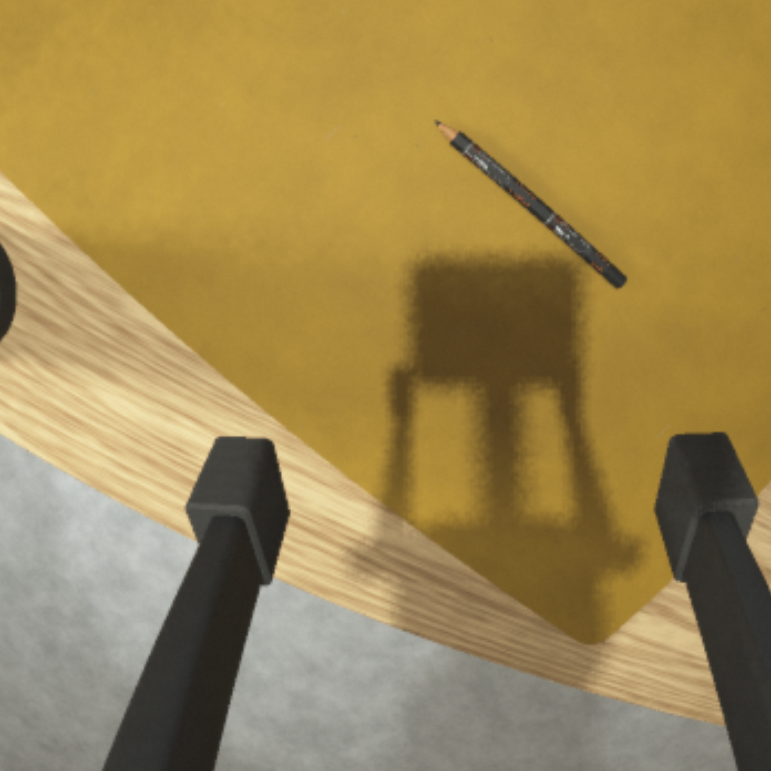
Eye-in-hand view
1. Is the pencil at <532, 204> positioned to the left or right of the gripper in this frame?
right
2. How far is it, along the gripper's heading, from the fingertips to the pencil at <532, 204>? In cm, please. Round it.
29
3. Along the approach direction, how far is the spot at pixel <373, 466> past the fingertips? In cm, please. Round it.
25
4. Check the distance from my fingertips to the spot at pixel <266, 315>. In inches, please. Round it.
13
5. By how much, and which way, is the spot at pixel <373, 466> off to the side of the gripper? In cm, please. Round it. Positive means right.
-6
